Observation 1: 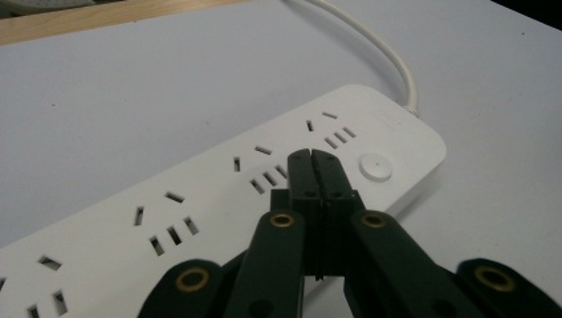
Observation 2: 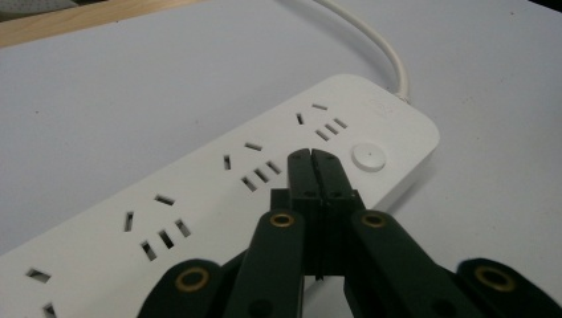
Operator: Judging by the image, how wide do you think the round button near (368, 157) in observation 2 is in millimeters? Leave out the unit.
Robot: 14
